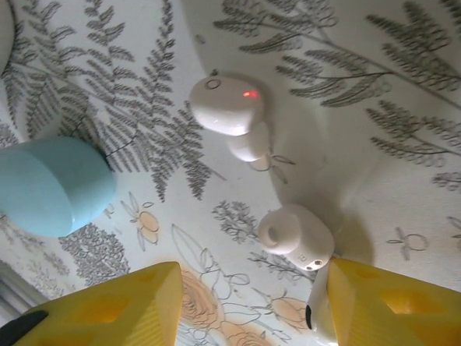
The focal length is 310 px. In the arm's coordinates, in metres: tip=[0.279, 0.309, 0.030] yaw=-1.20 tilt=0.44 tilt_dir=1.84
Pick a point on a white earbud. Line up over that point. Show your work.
White earbud: at (296, 237)
Going straight down, the gripper lands at: (276, 240)
Gap right in the image ≈ 0.010 m
Gap up in the image ≈ 0.013 m
Image right, in the arm's axes = (cos(yaw), sin(yaw)) = (cos(-1.20), sin(-1.20)) = (0.362, -0.932)
Image up, in the arm's axes = (-sin(yaw), cos(yaw)) = (0.932, 0.362)
Move = gap right × image right + gap up × image up = 0.010 × (0.362, -0.932) + 0.013 × (0.932, 0.362) = (0.016, -0.005) m
Target = tip + move = (0.279, 0.309) + (0.016, -0.005) = (0.295, 0.304) m
Length of the move = √(0.016² + (-0.005)²) = 0.017 m
Lined up before the move (within 0.02 m)? 0.017 < 0.02, so yes
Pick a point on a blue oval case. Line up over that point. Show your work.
Blue oval case: at (51, 186)
Going straight down, the gripper lands at: (276, 240)
Gap right in the image ≈ -0.080 m
Gap up in the image ≈ 0.017 m
Image right, in the arm's axes = (cos(yaw), sin(yaw)) = (cos(-1.20), sin(-1.20)) = (0.362, -0.932)
Image up, in the arm's axes = (-sin(yaw), cos(yaw)) = (0.932, 0.362)
Move = gap right × image right + gap up × image up = -0.080 × (0.362, -0.932) + 0.017 × (0.932, 0.362) = (-0.013, 0.081) m
Target = tip + move = (0.279, 0.309) + (-0.013, 0.081) = (0.266, 0.390) m
Length of the move = √((-0.013)² + 0.081²) = 0.082 m
Lined up before the move (within 0.02 m)? 0.082 ≥ 0.02, so no
